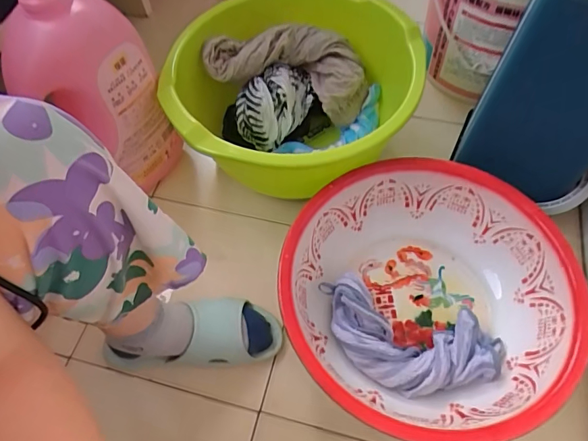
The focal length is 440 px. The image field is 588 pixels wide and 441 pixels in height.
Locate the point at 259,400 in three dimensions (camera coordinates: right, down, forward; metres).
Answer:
(-0.048, 0.250, 0.604)

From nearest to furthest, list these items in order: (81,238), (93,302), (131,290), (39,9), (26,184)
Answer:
(26,184) → (81,238) → (93,302) → (131,290) → (39,9)

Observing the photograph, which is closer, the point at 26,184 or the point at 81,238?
the point at 26,184

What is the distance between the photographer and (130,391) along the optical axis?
24.92 inches

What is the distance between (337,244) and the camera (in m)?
0.69

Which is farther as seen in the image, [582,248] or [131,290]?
[582,248]

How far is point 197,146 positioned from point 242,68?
8.58 inches

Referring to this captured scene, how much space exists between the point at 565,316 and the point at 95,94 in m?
0.69

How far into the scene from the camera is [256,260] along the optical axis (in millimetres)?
716

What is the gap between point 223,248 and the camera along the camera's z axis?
732mm

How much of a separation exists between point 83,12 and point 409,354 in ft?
2.07

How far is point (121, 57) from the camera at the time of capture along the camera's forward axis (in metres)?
0.60

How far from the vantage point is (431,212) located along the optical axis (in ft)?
2.31

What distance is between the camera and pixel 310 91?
773 mm

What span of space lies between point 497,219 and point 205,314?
456mm

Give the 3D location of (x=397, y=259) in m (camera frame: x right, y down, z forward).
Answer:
(0.166, 0.063, 0.701)

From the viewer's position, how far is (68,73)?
583mm

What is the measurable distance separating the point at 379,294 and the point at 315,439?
224 mm

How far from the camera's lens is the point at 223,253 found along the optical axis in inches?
28.65

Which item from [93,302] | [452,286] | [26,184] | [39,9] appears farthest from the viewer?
[452,286]

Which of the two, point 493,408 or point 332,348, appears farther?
point 332,348

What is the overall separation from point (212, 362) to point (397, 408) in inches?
10.21

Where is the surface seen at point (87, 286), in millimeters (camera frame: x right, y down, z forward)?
(-165, 52, 348)
